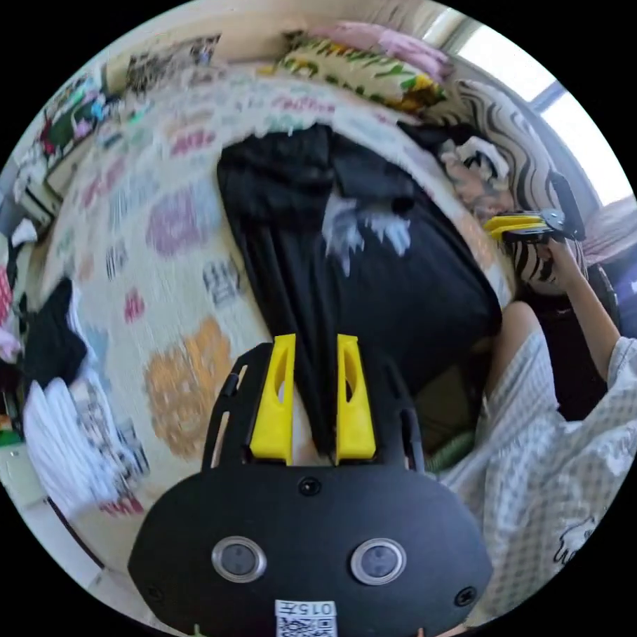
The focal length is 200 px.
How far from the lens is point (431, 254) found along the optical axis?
0.344m

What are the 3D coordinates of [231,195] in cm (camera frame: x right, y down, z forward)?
(-14.5, -20.9, 27.7)

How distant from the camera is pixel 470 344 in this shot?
1.153ft

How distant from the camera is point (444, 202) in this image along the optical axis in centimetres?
41.0

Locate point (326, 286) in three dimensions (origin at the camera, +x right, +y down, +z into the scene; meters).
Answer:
(0.012, -0.046, 0.282)

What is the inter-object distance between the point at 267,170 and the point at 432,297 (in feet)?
1.250

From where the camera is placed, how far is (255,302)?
260 millimetres

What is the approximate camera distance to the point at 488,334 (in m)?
0.384

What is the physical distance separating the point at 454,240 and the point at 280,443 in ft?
1.651

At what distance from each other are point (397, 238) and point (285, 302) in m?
0.238

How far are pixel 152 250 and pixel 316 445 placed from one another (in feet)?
1.303

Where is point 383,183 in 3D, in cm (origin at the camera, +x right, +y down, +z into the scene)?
(13.7, -28.8, 35.2)

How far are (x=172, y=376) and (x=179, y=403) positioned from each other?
0.039 metres

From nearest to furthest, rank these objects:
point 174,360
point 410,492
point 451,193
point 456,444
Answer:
1. point 410,492
2. point 174,360
3. point 456,444
4. point 451,193

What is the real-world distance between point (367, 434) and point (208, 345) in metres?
0.243

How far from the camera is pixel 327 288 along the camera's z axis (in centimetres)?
28.1

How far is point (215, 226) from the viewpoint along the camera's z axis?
0.886ft

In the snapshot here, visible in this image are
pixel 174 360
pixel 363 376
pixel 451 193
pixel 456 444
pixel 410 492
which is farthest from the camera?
pixel 451 193

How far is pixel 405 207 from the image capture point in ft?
1.169

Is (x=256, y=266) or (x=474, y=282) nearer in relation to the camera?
(x=256, y=266)

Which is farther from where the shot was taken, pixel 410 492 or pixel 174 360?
pixel 174 360

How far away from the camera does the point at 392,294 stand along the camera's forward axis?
1.003ft

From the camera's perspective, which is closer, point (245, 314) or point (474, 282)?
point (245, 314)
